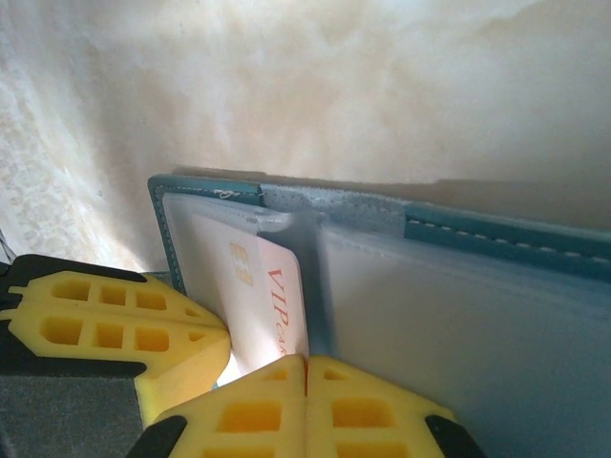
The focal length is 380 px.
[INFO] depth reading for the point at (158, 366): 103 mm
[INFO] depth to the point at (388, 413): 67 mm
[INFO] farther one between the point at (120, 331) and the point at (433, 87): The point at (120, 331)
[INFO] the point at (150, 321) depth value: 117 mm
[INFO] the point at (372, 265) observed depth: 74 mm
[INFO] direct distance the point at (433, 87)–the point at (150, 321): 103 mm
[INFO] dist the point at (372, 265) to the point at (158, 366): 68 mm
